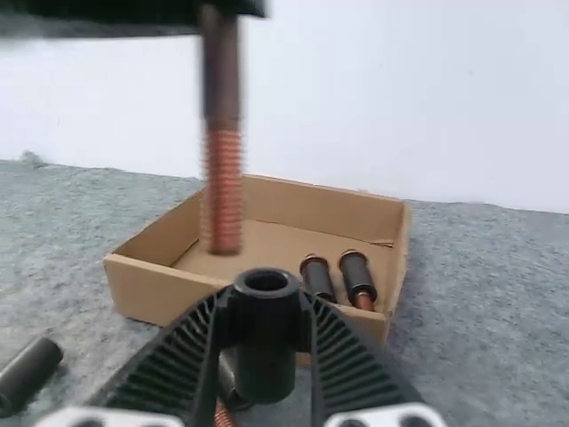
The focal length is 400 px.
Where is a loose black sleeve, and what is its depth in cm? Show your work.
Location: (28, 373)
Edge pixels: (8, 363), (39, 390)
Apparent size = √((39 − 8)² + (390 − 363)²) = 41 px
Physical size ≈ 2.0 cm
Depth = focal length × physical size ÷ apparent size = 400 × 2.0 ÷ 41 = 19.5 cm
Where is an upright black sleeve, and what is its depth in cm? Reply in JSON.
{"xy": [265, 331], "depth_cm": 11.4}
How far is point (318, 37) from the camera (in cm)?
37.1
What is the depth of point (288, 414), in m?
0.183
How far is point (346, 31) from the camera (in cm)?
36.3
